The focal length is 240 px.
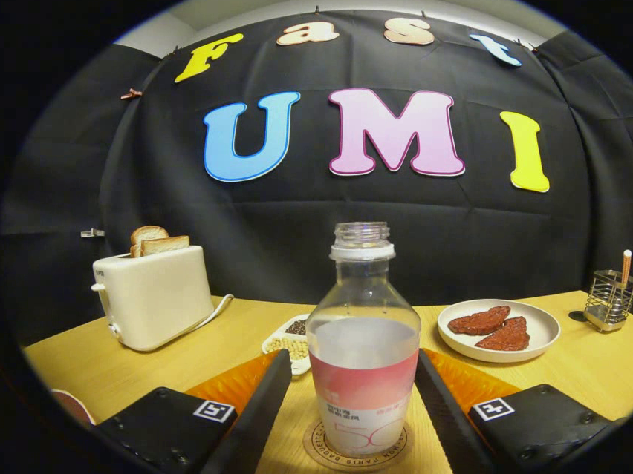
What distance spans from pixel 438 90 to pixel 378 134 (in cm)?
26.5

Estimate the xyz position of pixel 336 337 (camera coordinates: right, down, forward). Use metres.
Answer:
(0.008, 0.052, 0.102)

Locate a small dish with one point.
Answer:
(290, 340)

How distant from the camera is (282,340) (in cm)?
29.4

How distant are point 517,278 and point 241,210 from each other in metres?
0.793

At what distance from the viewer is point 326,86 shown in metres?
0.571

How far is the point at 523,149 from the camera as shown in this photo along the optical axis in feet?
1.506

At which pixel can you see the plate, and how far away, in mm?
(539, 329), 229 mm

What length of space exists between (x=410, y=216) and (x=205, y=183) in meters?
0.586

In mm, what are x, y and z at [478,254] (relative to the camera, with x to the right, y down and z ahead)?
(401, 46, 512)

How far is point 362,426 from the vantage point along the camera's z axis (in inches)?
3.79

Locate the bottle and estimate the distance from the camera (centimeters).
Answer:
(362,340), 9.7 centimeters

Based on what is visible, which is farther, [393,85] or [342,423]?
[393,85]

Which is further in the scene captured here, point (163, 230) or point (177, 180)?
point (177, 180)

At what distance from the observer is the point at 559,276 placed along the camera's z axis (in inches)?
17.69

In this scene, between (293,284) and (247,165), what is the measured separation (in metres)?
0.390

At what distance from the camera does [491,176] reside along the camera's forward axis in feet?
1.610

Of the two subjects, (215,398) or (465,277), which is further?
(465,277)

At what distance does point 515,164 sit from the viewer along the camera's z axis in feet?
1.543

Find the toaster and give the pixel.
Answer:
[154, 296]

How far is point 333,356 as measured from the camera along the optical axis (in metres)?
0.099
